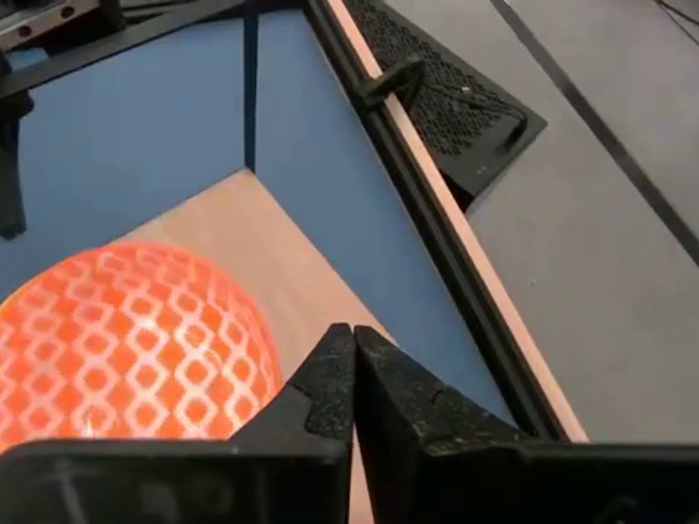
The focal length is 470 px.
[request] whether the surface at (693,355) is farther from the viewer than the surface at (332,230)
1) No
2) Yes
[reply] 2
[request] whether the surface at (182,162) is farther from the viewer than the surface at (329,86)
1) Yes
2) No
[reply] 2
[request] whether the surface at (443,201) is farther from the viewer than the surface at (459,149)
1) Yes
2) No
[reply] 2
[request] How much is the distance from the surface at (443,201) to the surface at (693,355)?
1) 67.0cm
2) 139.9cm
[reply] 2
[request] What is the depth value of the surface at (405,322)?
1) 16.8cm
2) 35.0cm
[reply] 2
